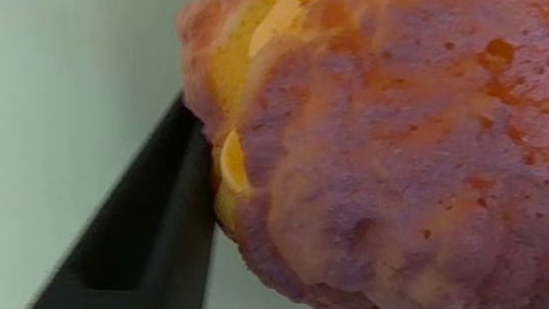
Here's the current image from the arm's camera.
If you stretched a string from the spot at pixel (279, 239) straight to the spot at pixel (408, 139), how long would it be? In cm, please. Just the number.

2.3

Say the depth of the spot at pixel (72, 190). In cm, please. Just the number.

15.3

Quick one: the spot at pixel (19, 138) nearer the lens than the spot at pixel (408, 139)?

no

camera to the spot at pixel (304, 88) distance pls
In cm, please. Just the number.

7.8

Estimate how far from the lens the spot at pixel (520, 83) is. In cm, please. Just the number.

7.1

